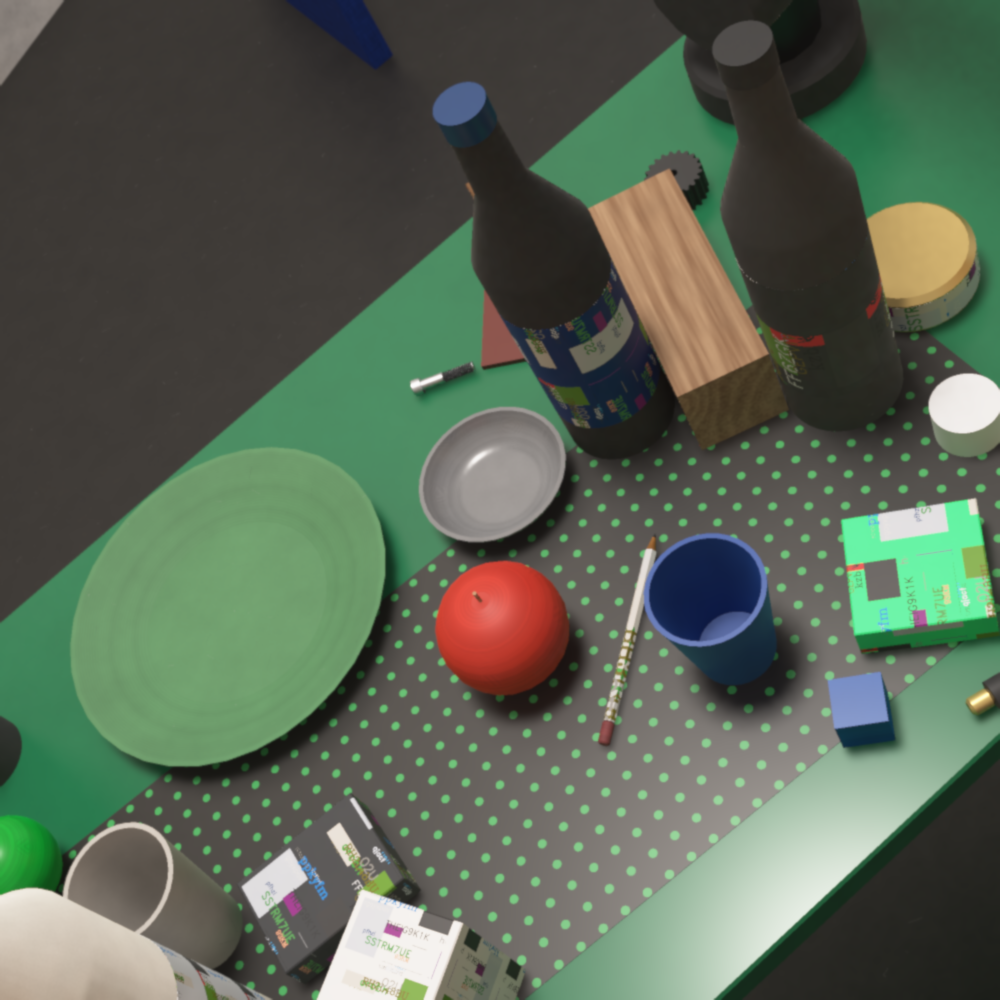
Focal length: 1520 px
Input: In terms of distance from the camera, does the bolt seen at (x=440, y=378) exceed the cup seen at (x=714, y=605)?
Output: Yes.
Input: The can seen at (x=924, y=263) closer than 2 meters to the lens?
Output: Yes.
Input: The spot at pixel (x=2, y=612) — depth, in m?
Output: Depth: 2.390 meters.
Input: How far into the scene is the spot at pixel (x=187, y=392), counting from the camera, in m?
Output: It's roughly 2.490 meters from the lens.
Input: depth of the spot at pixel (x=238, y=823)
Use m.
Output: Around 0.981 meters.
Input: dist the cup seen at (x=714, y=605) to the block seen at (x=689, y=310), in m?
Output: Close to 0.195 meters.
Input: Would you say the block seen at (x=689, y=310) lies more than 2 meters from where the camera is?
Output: No.
